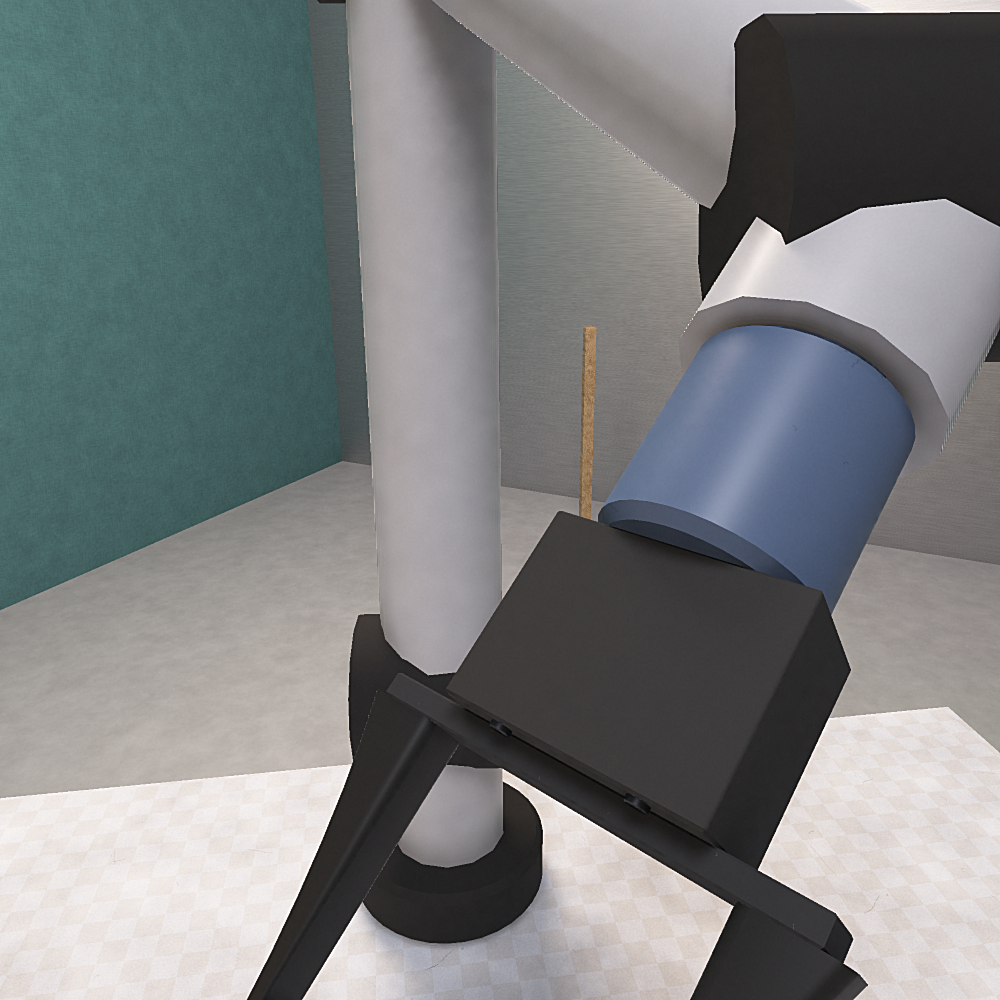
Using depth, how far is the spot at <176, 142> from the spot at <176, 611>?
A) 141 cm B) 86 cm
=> A)
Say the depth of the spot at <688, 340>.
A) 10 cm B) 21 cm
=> B)
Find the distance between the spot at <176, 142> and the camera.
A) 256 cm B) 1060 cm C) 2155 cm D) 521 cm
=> A)
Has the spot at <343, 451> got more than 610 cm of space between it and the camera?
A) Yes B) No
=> B)
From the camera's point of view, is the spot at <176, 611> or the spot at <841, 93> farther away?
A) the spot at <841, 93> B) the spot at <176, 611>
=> B)
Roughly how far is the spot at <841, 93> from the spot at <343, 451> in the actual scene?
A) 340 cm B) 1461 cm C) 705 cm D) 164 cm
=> A)
